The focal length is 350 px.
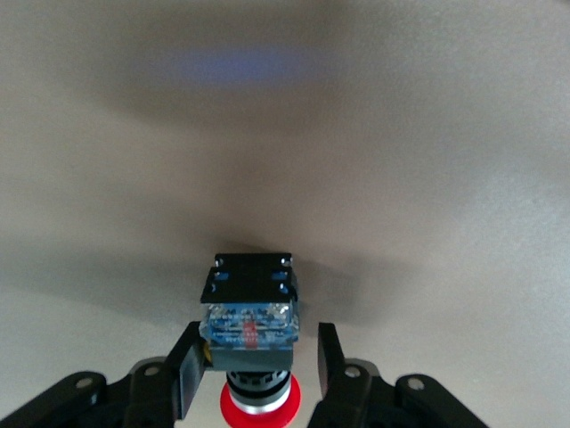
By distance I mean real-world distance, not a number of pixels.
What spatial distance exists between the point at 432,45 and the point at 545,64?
36mm

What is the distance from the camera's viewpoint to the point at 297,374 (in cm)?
18.5

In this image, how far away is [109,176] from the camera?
0.125 metres

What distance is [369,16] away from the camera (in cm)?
9.8

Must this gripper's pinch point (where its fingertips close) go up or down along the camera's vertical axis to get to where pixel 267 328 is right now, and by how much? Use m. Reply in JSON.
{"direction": "up", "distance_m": 0.018}

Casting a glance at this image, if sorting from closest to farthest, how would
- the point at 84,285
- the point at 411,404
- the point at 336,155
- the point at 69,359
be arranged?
the point at 411,404, the point at 336,155, the point at 84,285, the point at 69,359

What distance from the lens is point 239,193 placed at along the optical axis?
5.04 inches

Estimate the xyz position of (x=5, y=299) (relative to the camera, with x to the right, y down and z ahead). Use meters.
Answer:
(-0.130, 0.039, 0.158)

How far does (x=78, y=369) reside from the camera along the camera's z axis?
18.5 centimetres

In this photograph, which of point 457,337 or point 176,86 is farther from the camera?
point 457,337

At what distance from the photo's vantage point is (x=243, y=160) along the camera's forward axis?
121mm

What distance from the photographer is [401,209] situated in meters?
0.131

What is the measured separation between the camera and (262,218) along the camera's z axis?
134 millimetres

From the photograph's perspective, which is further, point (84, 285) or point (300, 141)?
point (84, 285)

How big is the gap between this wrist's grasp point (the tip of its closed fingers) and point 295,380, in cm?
2.7

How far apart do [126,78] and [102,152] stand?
28 millimetres

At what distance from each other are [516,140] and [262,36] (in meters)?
0.091

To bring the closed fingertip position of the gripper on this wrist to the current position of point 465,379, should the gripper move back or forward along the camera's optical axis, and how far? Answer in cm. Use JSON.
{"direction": "forward", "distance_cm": 2.3}

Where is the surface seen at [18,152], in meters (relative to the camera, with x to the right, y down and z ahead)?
(-0.095, -0.022, 0.120)

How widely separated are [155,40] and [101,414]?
0.113 m

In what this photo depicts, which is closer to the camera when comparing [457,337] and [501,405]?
[457,337]

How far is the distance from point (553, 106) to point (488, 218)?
43mm

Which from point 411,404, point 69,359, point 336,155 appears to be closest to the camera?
point 411,404

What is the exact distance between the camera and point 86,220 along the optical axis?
0.443ft

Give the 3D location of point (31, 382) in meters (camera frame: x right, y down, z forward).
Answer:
(-0.144, 0.094, 0.192)

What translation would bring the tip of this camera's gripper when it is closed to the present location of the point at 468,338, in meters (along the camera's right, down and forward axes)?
(0.101, 0.001, 0.005)
